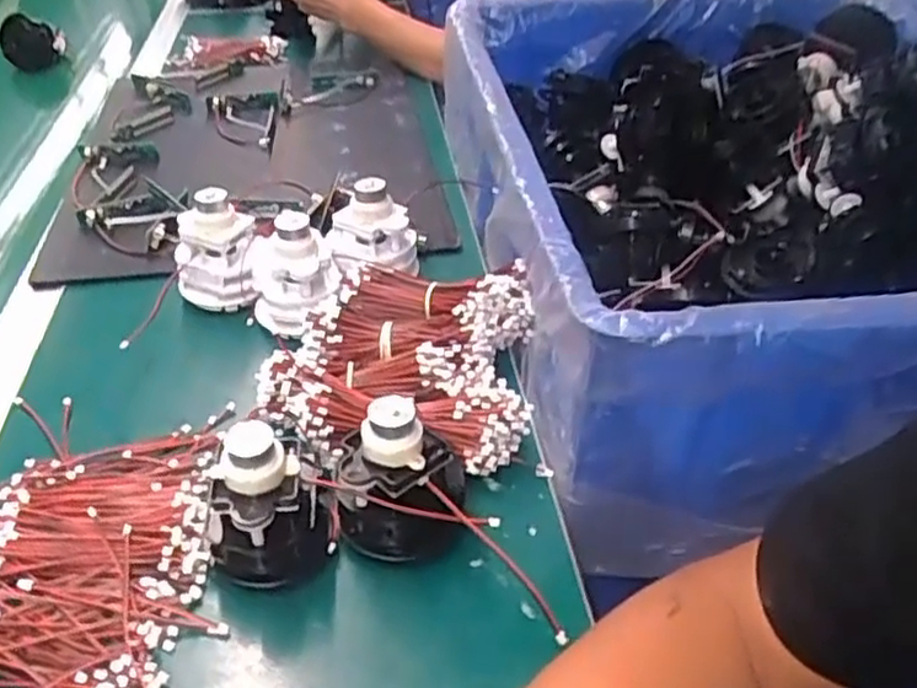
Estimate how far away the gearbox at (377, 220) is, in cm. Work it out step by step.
Edge pixels: (372, 176), (372, 264)
Real size: about 6.6 cm
Apparent size = 264 - 176 = 88 px
Focal length: about 830 px
Distance from the camera = focal length * real size / apparent size = 830 * 6.6 / 88 = 62.2 cm
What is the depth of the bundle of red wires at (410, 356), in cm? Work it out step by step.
Edge pixels: (255, 400), (527, 402)
Real size: about 17.9 cm
Apparent size = sqrt((527 - 255)^2 + (402 - 400)^2) = 272 px
Distance from the camera = focal length * real size / apparent size = 830 * 17.9 / 272 = 54.6 cm
